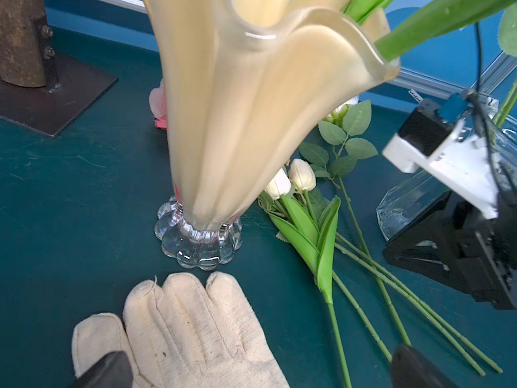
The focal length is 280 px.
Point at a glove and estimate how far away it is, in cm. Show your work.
Location: (207, 373)
Endpoints: (72, 348), (268, 348)
Apparent span = 268 - 72 = 196 px
Real span ≈ 14.6 cm
Depth = focal length · real span / apparent span = 280 · 14.6 / 196 = 20.9 cm
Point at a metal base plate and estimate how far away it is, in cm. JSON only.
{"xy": [42, 109], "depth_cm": 30.9}
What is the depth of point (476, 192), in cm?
20.2
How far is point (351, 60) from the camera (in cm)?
12.6
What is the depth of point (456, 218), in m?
0.22
